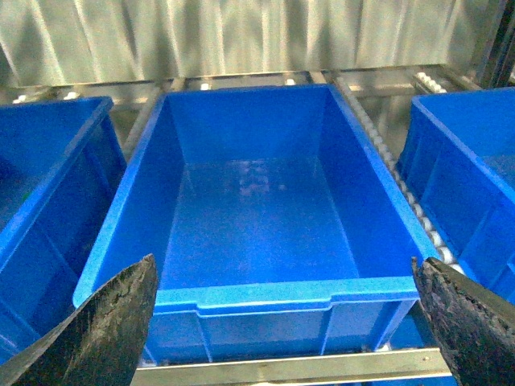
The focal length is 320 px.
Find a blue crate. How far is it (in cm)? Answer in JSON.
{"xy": [282, 231], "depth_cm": 59.0}
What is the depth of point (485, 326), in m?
0.073
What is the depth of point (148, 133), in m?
0.546
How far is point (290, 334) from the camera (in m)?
0.363
